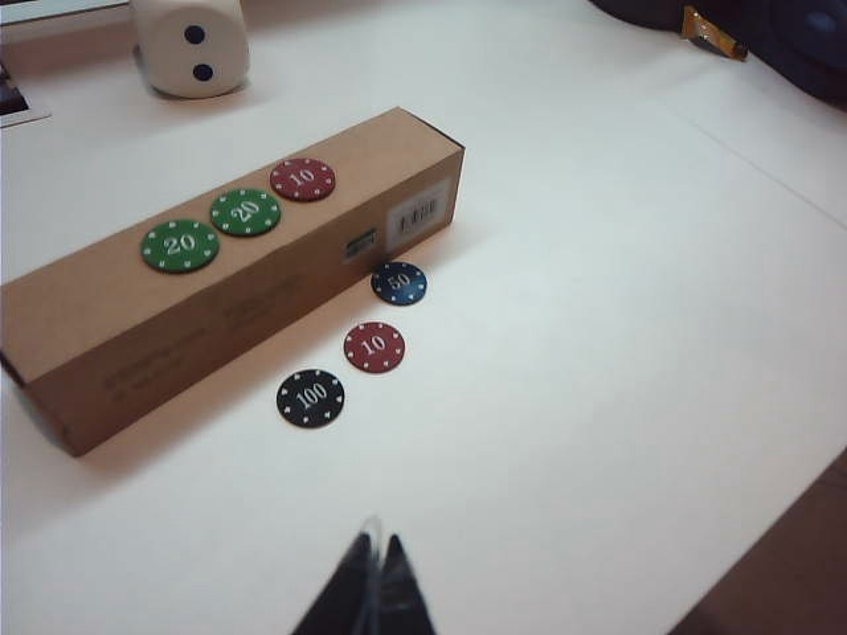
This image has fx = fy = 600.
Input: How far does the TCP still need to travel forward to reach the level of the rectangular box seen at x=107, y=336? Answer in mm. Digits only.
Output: 176
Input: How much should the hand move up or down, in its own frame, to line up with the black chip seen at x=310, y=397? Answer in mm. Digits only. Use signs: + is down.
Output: 129
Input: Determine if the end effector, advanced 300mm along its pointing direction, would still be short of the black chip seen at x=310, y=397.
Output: No.
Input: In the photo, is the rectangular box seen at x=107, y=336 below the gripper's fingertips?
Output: No.
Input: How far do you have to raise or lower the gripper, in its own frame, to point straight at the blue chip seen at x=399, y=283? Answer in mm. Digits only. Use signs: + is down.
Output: 99
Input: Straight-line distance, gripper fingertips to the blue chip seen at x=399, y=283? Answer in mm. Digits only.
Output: 323
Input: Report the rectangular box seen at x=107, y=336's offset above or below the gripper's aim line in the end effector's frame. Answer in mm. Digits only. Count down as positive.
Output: 64
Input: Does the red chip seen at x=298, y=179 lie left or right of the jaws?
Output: left
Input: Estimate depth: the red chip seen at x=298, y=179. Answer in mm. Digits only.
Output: 364
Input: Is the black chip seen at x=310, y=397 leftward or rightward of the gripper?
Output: left
